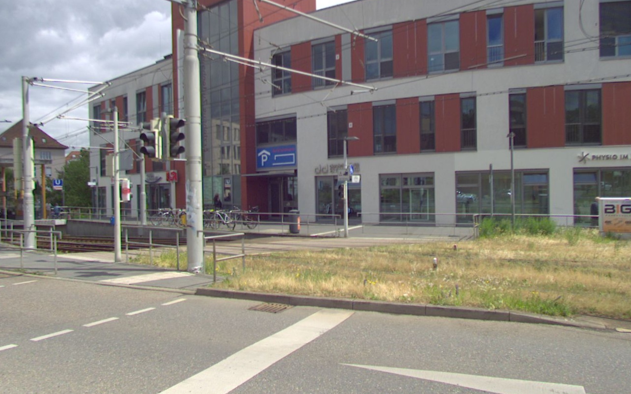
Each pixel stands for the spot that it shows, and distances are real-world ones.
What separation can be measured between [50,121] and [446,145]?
60.0ft

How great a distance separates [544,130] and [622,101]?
3578mm

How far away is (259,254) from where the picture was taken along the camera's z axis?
48.1 ft

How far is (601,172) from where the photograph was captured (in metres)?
24.0

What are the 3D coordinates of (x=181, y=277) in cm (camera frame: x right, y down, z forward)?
(-275, 161, 992)

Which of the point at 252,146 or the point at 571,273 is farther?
the point at 252,146

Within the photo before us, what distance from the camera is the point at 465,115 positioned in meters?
25.4

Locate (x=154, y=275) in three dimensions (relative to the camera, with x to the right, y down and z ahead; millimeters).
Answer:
(-3389, 1623, 10181)

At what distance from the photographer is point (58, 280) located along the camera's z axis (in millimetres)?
9787

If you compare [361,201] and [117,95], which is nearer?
[361,201]

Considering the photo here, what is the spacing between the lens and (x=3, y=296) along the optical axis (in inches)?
321

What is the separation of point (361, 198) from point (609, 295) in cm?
1967

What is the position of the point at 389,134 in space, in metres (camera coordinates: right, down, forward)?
(3.97, -3.29, 26.81)

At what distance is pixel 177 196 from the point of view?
3567 cm

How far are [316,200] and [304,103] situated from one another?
225 inches

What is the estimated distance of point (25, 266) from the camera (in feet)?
40.9

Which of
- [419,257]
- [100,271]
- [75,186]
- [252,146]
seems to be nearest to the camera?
[100,271]

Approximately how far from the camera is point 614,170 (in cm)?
2390

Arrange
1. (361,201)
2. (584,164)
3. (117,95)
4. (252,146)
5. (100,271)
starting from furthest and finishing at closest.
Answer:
(117,95)
(252,146)
(361,201)
(584,164)
(100,271)

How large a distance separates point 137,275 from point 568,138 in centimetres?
2161

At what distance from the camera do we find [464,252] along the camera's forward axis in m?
14.2

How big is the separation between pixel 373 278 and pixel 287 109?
71.9 feet

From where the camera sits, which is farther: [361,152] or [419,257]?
[361,152]
